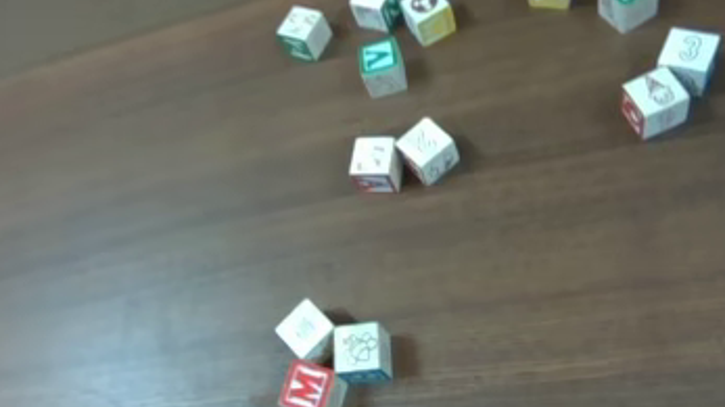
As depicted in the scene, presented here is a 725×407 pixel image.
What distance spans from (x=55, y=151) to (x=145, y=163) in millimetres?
109

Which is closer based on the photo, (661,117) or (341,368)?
(341,368)

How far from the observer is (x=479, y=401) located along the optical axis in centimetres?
41.4

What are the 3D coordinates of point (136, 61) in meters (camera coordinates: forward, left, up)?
(0.652, 0.219, 0.137)

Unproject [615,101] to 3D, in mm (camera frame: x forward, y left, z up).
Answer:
(481, -175, 71)

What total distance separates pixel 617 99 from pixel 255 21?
1.068ft

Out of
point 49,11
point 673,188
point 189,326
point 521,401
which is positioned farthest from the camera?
point 49,11

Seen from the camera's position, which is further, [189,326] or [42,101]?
[42,101]

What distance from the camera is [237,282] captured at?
50.3cm

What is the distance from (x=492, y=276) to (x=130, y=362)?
27.4 centimetres

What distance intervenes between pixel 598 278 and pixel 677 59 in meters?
0.15

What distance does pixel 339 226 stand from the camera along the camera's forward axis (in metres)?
0.50

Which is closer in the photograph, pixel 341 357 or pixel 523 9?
pixel 341 357

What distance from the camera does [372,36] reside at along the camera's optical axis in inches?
22.61

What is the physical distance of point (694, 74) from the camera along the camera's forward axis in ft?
1.46

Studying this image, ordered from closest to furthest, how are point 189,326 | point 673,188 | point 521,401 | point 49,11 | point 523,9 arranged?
point 521,401
point 673,188
point 189,326
point 523,9
point 49,11

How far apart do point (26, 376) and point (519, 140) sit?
421mm

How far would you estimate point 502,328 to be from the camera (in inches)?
16.94

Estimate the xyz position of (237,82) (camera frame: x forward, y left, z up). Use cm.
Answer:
(59.8, 11.1, 10.6)

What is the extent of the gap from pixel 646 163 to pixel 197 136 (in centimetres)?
35.5

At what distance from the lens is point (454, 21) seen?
1.780 ft

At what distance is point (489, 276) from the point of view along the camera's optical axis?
44.8 cm

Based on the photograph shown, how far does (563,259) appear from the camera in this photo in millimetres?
439
